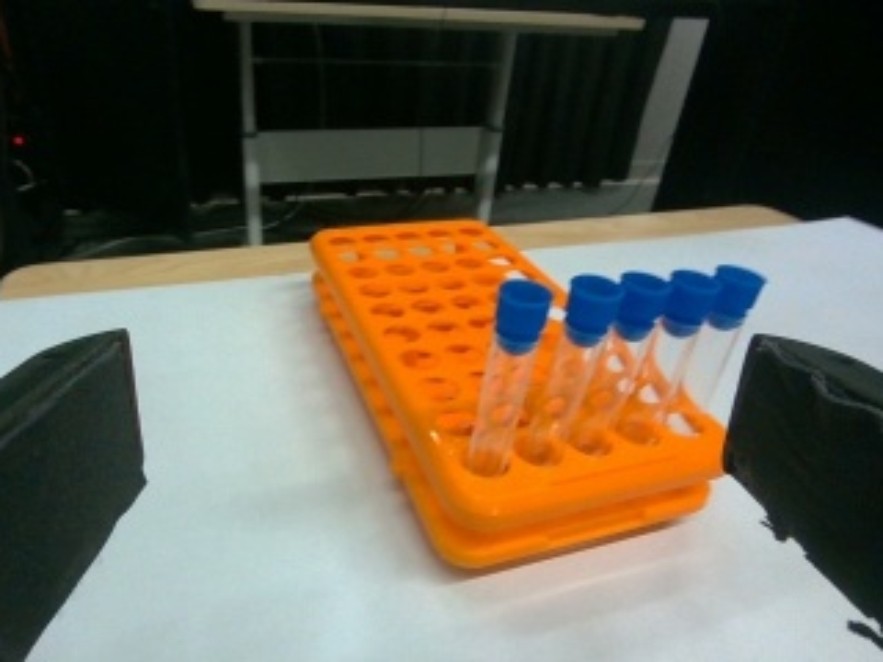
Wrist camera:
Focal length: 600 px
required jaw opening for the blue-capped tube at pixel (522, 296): 0.015 metres
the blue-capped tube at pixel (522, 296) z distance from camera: 0.178 metres
